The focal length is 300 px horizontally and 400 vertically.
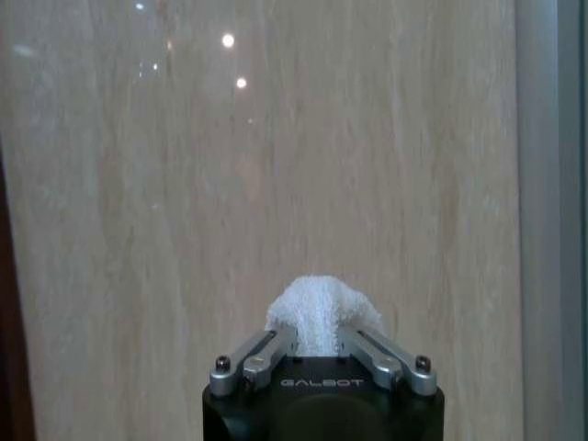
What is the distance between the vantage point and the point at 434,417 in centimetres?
11.4

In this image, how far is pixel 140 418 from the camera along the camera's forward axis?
261mm

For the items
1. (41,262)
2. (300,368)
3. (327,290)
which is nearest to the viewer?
(300,368)

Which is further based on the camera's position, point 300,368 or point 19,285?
point 19,285

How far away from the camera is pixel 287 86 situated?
26.7 cm

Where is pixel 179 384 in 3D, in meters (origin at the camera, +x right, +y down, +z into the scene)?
(-0.105, 0.105, 0.264)

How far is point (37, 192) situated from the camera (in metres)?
0.252

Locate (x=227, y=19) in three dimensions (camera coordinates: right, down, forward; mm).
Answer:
(-62, -137, 262)

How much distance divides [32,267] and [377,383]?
11.37 inches

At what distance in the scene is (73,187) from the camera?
0.834 feet

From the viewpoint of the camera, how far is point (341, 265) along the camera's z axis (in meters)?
0.274

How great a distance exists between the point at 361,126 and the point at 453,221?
11.1cm

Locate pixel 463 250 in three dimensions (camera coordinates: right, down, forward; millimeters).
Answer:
(157, 17, 284)

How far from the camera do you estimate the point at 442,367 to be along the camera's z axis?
0.932 ft

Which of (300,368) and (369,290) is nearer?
(300,368)

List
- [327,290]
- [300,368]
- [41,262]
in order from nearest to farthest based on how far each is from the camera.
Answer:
1. [300,368]
2. [327,290]
3. [41,262]

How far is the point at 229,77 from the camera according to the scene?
0.862 feet

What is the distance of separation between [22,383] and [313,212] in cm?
27.4

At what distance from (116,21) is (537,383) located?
0.452 meters

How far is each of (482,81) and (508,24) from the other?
4.8cm

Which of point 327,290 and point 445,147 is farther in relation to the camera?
point 445,147

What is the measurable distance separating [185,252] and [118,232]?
0.058 metres

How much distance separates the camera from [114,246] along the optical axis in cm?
25.7
